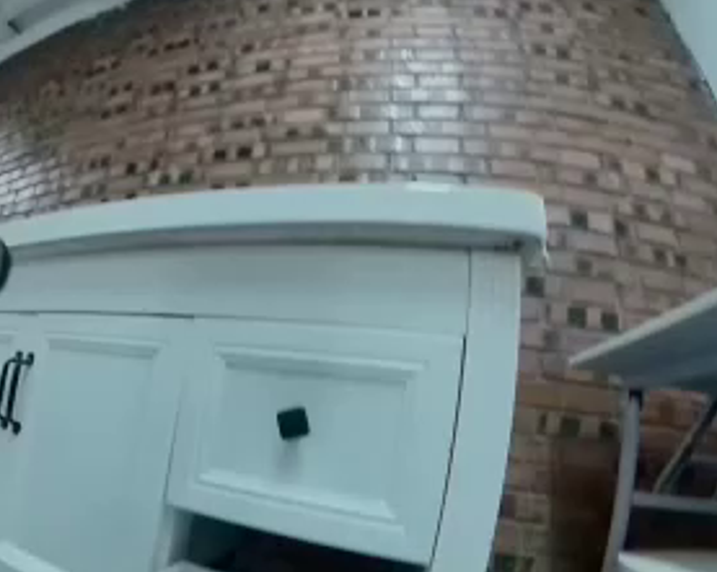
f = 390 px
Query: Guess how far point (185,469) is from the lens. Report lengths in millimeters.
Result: 348 millimeters from the camera.
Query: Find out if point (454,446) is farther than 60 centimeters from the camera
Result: no
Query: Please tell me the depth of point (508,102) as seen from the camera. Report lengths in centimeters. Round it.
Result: 113 centimeters from the camera.
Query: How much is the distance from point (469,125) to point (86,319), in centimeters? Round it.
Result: 104 centimeters or so.
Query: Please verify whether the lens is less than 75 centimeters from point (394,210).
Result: yes
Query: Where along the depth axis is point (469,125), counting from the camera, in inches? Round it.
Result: Around 43 inches.
